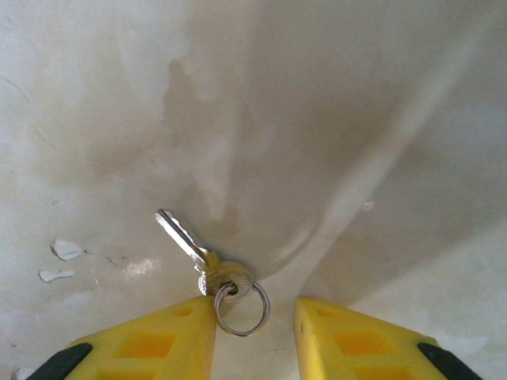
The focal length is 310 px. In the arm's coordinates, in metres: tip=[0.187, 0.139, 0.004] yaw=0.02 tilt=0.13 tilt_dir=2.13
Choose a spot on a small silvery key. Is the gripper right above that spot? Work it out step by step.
Small silvery key: pixel (224, 280)
Where the gripper would land: (255, 311)
Gap right in the picture ≈ -0.009 m
Gap up in the picture ≈ 0.012 m
Picture right, in the arm's axes = (cos(yaw), sin(yaw)) = (cos(0.02), sin(0.02)) = (1.000, 0.020)
Picture up, in the arm's axes = (-sin(yaw), cos(yaw)) = (-0.020, 1.000)
Move = gap right × picture right + gap up × picture up = -0.009 × (1.000, 0.020) + 0.012 × (-0.020, 1.000) = (-0.009, 0.012) m
New position = tip + move = (0.187, 0.139) + (-0.009, 0.012) = (0.178, 0.151) m
Distance to move = √((-0.009)² + 0.012²) = 0.015 m
Lined up (within 0.02 m)? 0.015 < 0.02, so yes
